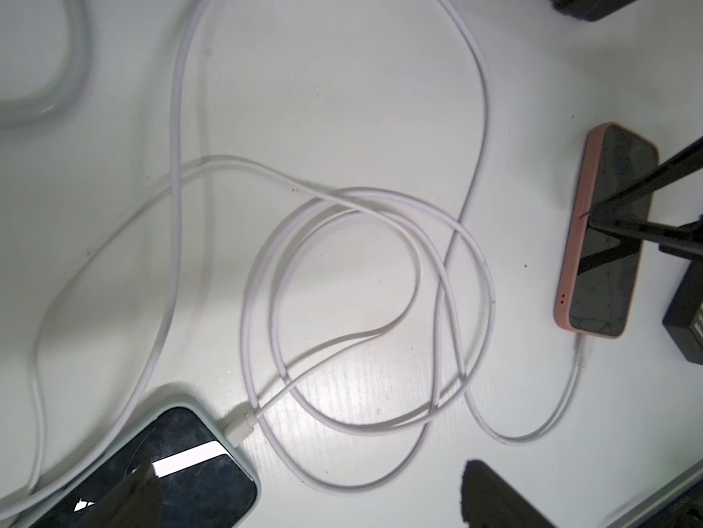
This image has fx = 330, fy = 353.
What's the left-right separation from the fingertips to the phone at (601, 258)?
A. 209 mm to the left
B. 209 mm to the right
B.
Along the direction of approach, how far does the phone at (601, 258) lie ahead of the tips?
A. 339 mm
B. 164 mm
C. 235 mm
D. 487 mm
B.
